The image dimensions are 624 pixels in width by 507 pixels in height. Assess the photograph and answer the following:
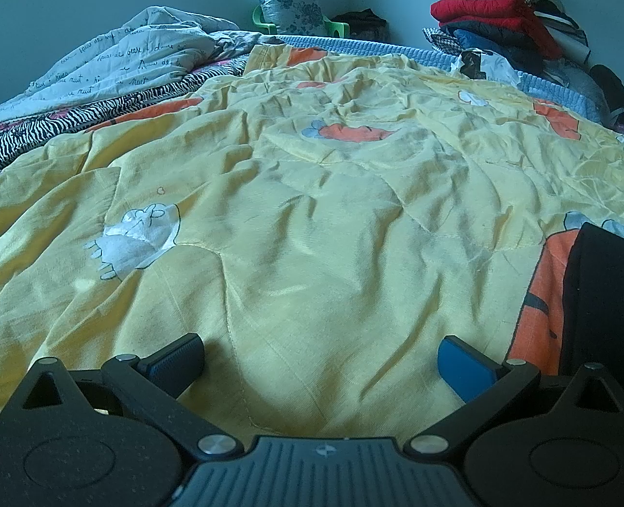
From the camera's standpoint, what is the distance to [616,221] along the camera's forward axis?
0.22m

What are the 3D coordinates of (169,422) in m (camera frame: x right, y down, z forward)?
(-0.030, 0.035, 0.066)

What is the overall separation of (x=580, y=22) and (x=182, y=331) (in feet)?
8.45

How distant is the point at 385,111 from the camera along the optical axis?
0.40 metres

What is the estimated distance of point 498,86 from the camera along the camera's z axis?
0.59 metres

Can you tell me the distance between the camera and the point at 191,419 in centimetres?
6.8

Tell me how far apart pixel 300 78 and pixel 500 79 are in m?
0.52

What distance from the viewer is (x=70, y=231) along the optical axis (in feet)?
0.67

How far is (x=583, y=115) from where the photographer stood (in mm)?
693

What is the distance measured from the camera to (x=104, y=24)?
4.239ft

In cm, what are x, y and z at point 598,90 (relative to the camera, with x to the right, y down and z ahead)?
(149.0, -86.7, 131.9)

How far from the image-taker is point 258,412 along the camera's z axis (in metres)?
0.12

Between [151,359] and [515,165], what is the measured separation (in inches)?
12.79

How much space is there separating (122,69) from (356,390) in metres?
0.85

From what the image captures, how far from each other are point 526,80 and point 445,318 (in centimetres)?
96.3

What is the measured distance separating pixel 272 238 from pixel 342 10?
2819 mm

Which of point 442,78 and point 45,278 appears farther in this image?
point 442,78

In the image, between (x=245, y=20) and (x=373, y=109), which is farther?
(x=245, y=20)

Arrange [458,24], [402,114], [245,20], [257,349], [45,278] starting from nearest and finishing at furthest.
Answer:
[257,349], [45,278], [402,114], [458,24], [245,20]

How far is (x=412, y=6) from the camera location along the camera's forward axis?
2093 mm

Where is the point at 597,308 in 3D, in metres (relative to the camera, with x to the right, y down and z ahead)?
(0.132, 0.026, 0.129)

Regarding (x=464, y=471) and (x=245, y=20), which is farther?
(x=245, y=20)

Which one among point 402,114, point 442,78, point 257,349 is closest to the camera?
point 257,349
